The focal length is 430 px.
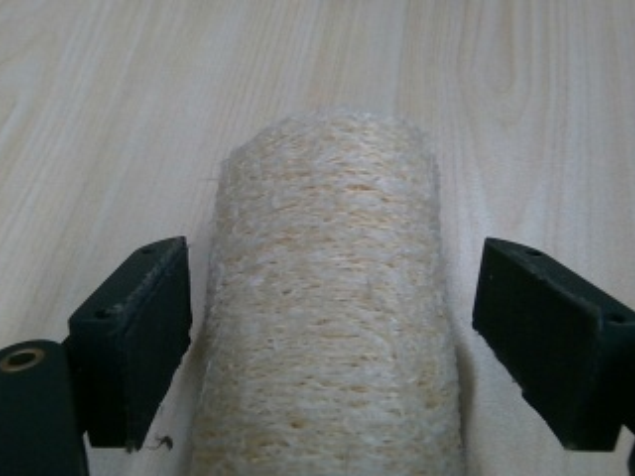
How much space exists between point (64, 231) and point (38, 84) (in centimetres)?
5.9

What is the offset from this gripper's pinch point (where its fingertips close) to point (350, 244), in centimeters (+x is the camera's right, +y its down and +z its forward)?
(0.1, -0.6, -4.3)

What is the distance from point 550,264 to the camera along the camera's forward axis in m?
0.08

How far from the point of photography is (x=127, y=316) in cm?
6.4

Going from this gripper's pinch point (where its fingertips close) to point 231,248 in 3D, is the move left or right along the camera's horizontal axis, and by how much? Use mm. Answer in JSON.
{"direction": "left", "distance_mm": 19}

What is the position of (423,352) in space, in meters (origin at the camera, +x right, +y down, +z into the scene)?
(0.017, 0.018, 0.069)

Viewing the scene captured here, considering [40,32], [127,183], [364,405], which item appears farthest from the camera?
[40,32]

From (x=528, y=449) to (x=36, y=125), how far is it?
16.9cm

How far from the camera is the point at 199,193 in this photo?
0.419 ft

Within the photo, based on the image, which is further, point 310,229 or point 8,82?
point 8,82

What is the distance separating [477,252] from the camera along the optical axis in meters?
0.12

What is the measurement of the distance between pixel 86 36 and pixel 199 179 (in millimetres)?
77

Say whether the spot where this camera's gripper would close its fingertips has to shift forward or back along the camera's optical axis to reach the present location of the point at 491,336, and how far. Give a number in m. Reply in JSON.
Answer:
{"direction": "back", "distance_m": 0.022}

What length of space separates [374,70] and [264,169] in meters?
0.09

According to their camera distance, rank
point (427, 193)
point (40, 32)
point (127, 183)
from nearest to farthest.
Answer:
1. point (427, 193)
2. point (127, 183)
3. point (40, 32)

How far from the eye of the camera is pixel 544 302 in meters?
0.08

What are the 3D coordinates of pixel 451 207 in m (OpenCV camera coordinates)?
(0.040, -0.009, 0.130)

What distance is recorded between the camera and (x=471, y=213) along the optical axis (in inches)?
5.09

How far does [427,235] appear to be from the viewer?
0.08 meters

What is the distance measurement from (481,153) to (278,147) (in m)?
0.08

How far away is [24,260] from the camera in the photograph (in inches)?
4.58

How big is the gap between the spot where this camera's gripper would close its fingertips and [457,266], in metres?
0.04

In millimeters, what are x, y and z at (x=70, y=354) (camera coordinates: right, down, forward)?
(-37, 18, 63)

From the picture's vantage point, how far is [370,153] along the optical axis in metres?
0.08

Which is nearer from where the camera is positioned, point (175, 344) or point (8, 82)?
point (175, 344)
